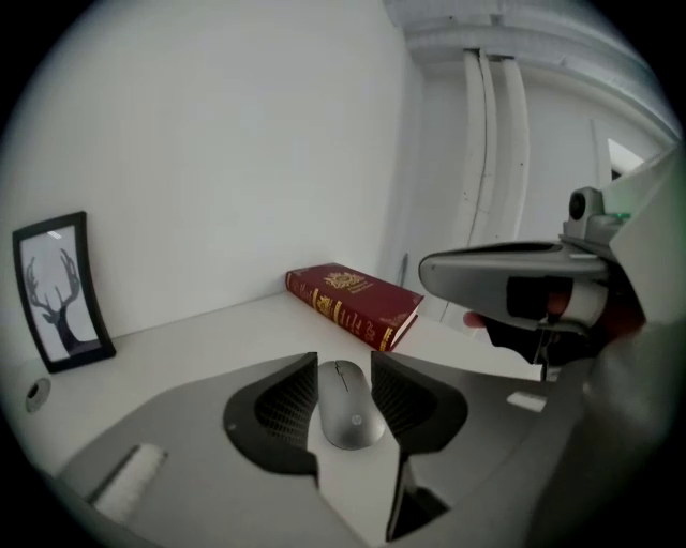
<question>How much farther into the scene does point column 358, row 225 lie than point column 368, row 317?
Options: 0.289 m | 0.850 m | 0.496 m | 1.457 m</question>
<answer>0.289 m</answer>
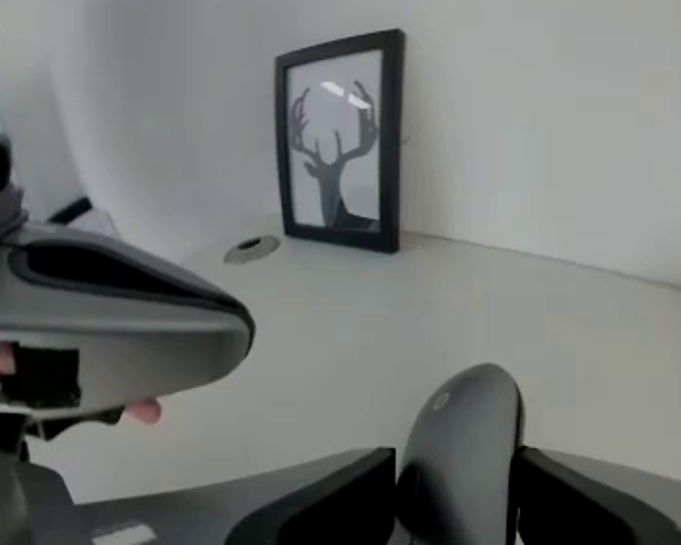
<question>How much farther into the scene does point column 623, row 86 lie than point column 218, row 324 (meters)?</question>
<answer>0.021 m</answer>
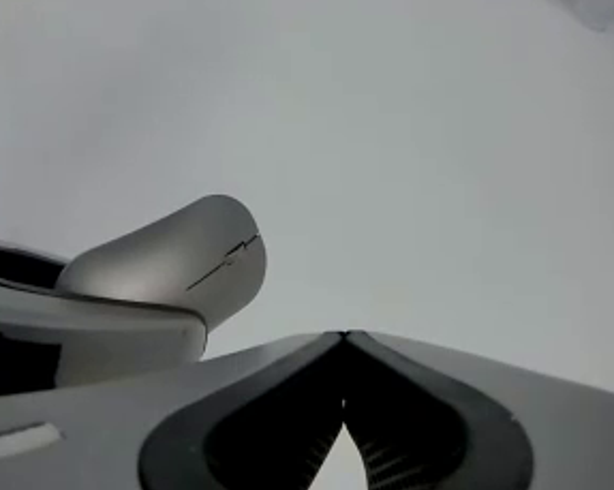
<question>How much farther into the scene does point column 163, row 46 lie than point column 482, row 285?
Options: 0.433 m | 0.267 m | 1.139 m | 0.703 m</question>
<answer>0.267 m</answer>
